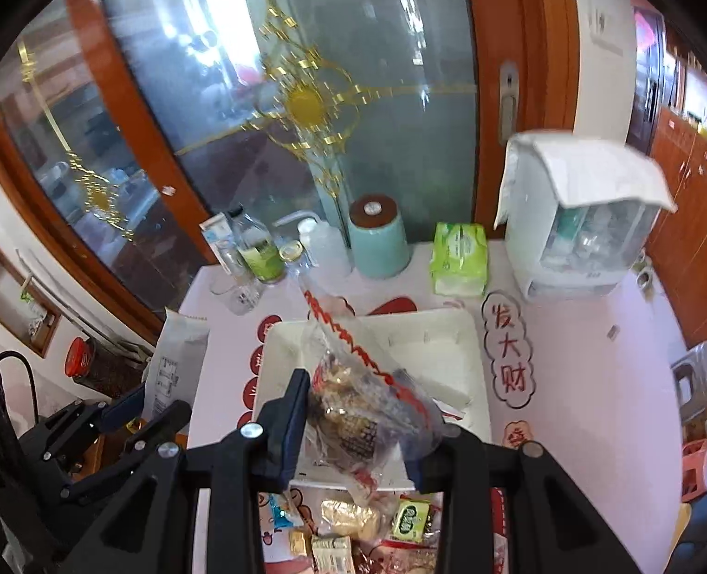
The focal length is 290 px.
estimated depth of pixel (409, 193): 21 in
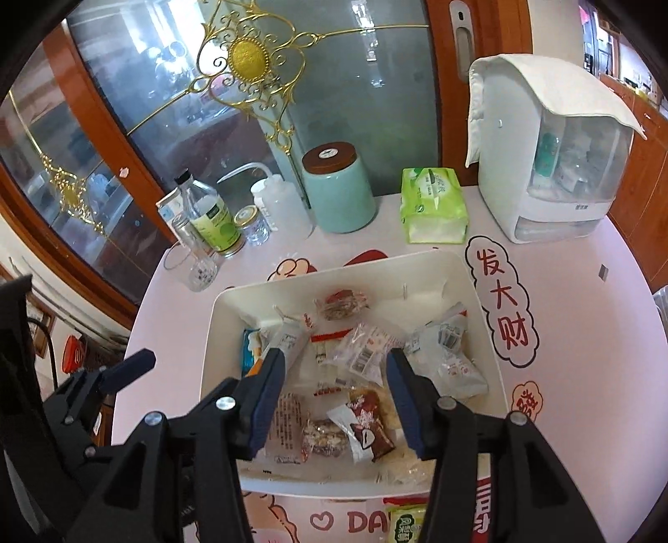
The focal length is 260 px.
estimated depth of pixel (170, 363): 15 in
